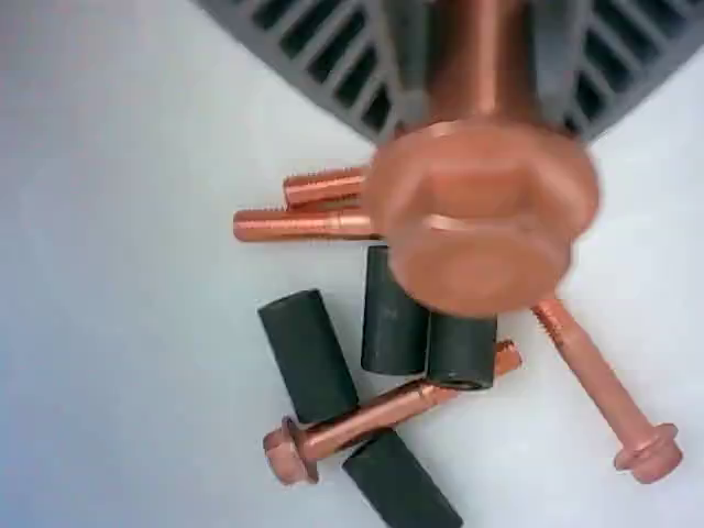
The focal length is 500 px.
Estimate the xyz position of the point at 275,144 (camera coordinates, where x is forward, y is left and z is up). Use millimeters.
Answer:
(298, 38, 67)

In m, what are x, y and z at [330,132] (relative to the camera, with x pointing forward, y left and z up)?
(0.299, 0.006, 0.075)

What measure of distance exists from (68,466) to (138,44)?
248 mm

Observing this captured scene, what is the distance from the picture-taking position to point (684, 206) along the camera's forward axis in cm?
30.1

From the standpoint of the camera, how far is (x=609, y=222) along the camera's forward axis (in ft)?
0.981

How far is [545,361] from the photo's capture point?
293 millimetres

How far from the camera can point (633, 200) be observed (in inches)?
11.80

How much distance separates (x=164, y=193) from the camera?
29.5cm

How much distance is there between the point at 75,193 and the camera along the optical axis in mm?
293

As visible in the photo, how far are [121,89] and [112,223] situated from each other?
0.260 ft

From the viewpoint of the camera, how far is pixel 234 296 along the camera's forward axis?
293 mm

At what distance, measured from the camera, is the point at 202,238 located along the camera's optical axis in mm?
294

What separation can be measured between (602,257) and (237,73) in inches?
9.57

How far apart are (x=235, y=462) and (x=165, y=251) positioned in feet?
0.422
